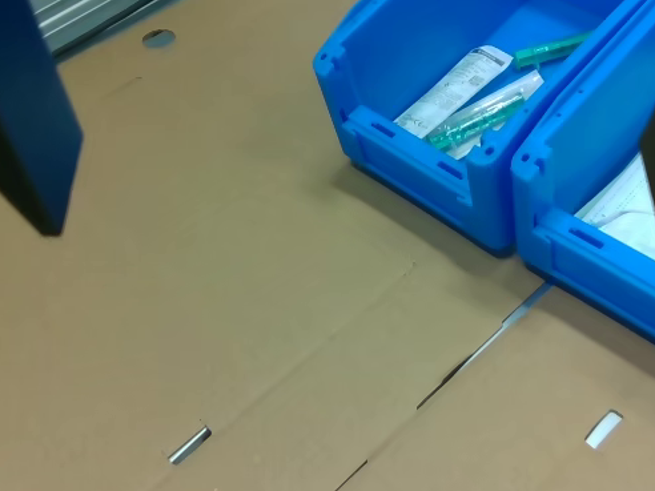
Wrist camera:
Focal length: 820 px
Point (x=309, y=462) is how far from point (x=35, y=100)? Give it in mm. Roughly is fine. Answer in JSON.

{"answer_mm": 386}

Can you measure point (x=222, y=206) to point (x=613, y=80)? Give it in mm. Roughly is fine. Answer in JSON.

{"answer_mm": 284}

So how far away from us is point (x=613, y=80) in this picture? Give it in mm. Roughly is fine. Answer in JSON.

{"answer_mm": 471}

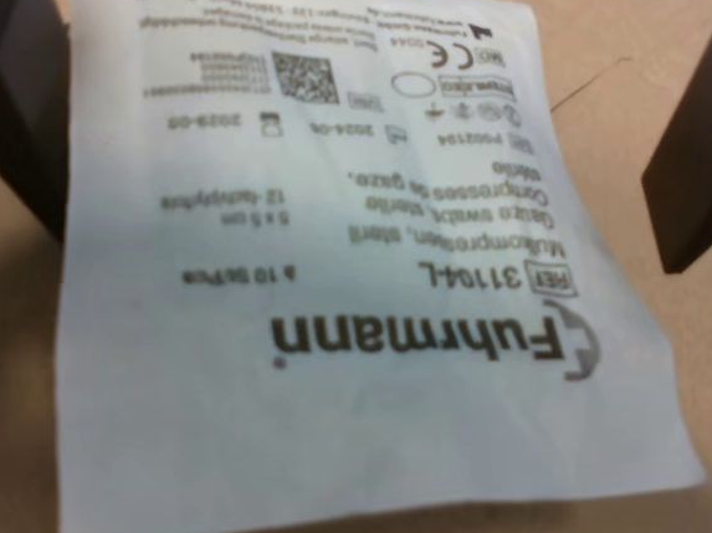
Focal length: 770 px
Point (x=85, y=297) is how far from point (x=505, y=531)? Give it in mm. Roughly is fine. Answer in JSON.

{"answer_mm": 62}

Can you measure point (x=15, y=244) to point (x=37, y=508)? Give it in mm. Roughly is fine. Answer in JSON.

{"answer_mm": 41}

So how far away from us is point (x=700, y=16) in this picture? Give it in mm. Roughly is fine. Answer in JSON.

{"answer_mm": 183}

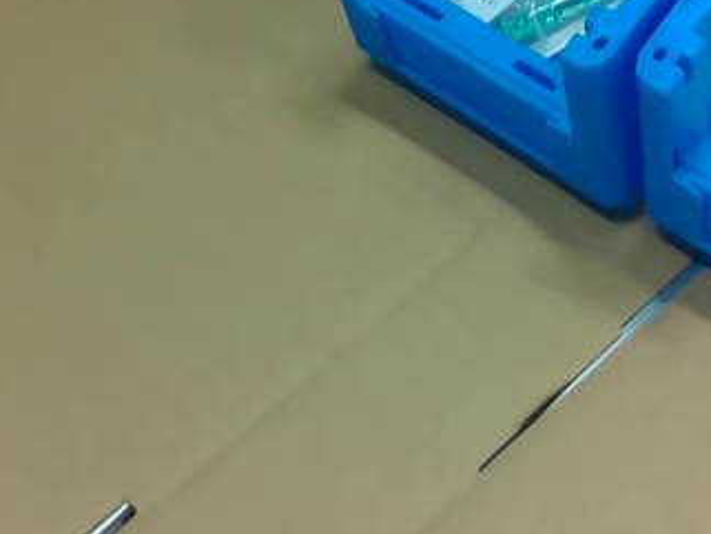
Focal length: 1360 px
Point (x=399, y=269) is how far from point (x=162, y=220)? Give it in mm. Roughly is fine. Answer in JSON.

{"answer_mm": 104}

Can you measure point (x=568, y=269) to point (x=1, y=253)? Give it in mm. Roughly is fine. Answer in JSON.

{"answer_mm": 232}

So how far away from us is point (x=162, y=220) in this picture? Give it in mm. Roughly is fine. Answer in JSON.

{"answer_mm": 570}

